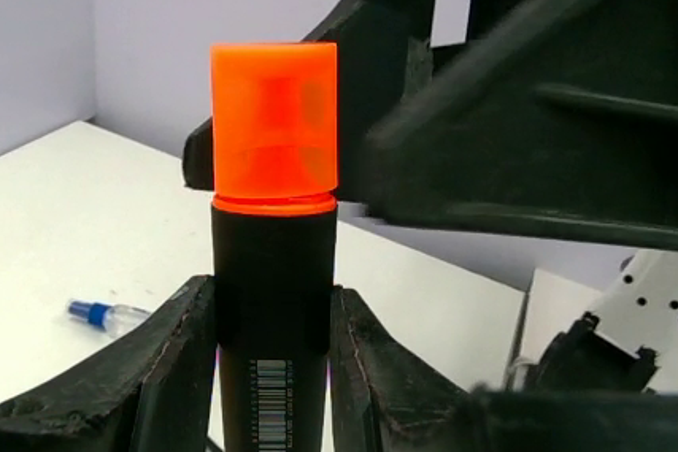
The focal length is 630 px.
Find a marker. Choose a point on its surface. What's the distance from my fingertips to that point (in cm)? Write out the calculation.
Where the fingertips would meet: at (273, 299), depth ≈ 14.9 cm
Marker: at (275, 89), depth ≈ 12.4 cm
Ahead = object depth - fingertip depth = 12.4 - 14.9 = -2.5 cm
Right of the fingertips ≈ 0.2 cm
Down from the fingertips ≈ -4.4 cm
Total distance = sqrt(ahead^2 + right^2 + down^2) = sqrt((-2.5)^2 + 0.2^2 + (-4.4)^2) = 5.1 cm
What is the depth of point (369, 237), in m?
0.815
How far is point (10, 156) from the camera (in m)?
0.849
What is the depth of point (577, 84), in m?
0.107
